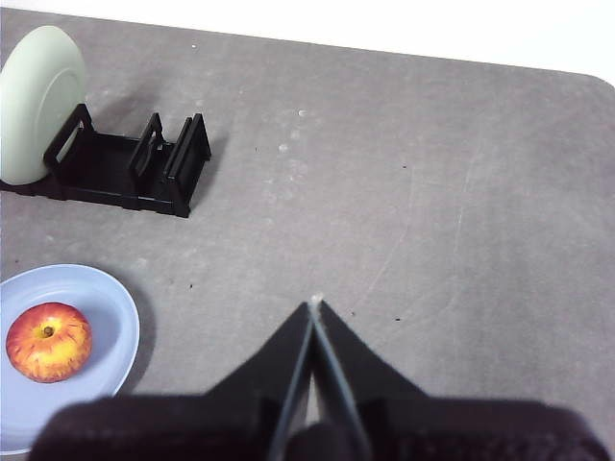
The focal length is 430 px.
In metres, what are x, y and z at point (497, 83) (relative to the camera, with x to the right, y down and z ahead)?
(0.318, -0.255, 0.760)

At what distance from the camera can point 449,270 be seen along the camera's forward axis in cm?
54.4

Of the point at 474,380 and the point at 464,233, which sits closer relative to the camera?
the point at 474,380

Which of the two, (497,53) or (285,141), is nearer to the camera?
(285,141)

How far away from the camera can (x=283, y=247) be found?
553 millimetres

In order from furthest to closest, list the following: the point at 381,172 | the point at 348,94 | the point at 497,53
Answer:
the point at 497,53
the point at 348,94
the point at 381,172

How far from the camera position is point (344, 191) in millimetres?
608

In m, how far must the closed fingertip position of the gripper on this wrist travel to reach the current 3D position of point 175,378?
0.379

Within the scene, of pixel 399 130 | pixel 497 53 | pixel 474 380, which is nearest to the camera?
pixel 474 380

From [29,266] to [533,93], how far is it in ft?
2.633

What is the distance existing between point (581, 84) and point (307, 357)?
0.866 metres

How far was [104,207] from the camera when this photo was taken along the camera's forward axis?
57.5cm

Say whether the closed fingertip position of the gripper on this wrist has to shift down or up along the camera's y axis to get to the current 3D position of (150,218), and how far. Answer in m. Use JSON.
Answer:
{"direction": "up", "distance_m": 0.040}

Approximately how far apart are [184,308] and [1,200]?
30.1 centimetres

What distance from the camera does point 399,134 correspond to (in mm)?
677

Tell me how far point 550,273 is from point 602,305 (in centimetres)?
6.7

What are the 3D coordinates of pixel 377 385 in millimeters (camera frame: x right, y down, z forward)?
(12, 30, 82)

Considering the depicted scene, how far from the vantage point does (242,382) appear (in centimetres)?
8.3

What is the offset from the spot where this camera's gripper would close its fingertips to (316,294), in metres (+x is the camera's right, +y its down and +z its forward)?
(0.002, 0.052, 0.384)

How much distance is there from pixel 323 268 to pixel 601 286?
1.132ft

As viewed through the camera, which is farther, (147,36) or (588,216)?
(147,36)

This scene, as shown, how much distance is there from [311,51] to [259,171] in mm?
302

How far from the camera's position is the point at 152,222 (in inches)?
22.30

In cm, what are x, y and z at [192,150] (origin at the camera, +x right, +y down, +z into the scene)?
(-16.0, -10.3, 56.6)

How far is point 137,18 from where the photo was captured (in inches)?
32.08

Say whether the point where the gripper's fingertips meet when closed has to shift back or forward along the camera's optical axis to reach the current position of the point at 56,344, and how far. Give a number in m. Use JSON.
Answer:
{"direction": "forward", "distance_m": 0.277}

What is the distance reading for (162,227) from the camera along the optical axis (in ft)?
1.845
